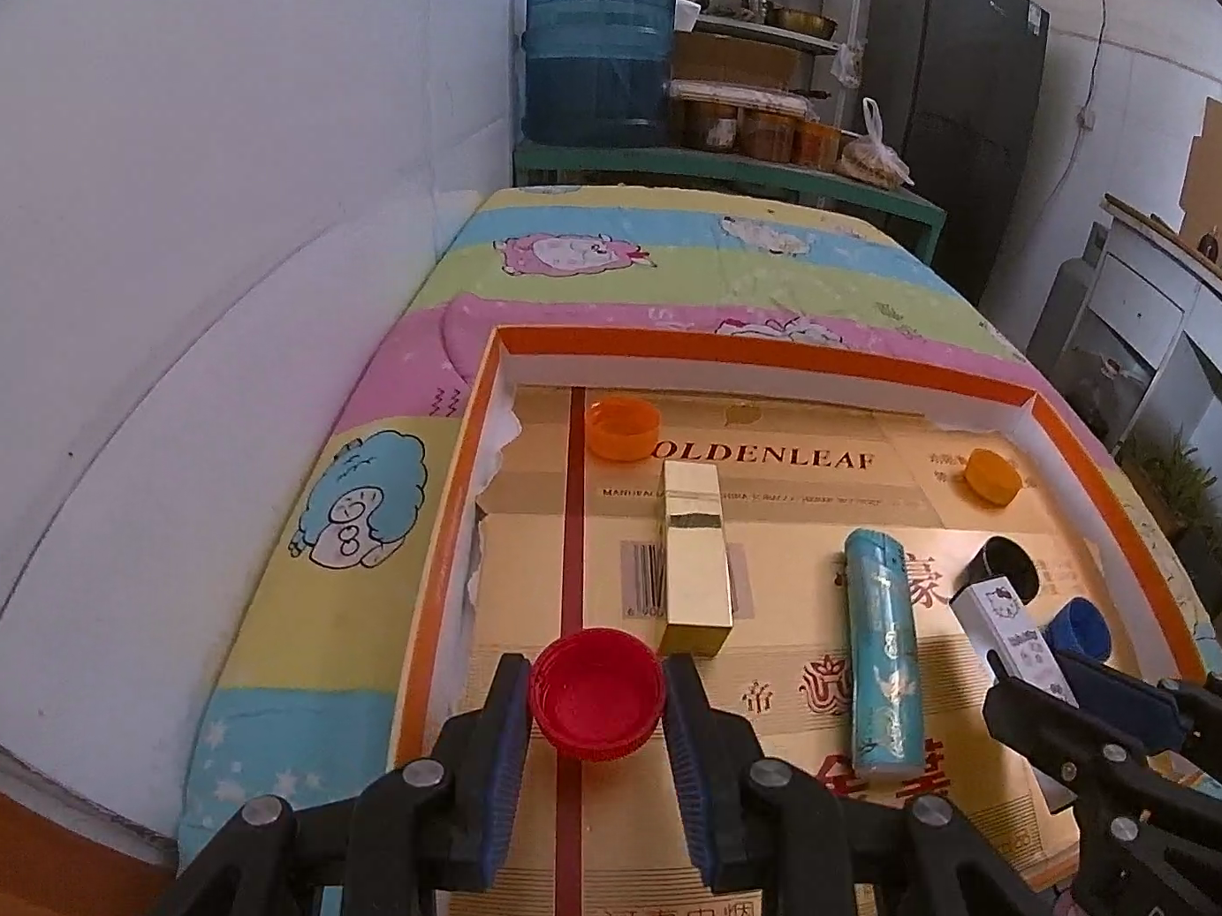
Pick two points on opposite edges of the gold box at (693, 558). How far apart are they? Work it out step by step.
Physical size: about 1.9 cm
Edge pixels: (664, 558), (728, 559)
Apparent size = sqrt((728 - 664)^2 + (559 - 558)^2) = 64 px
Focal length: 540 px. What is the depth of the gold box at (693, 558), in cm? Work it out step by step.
Depth = focal length * physical size / apparent size = 540 * 1.9 / 64 = 16.0 cm
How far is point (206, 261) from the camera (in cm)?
13.0
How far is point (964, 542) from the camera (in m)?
0.185
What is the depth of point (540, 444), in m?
0.216
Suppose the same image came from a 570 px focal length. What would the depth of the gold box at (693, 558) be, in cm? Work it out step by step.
Depth = focal length * physical size / apparent size = 570 * 1.9 / 64 = 16.9 cm
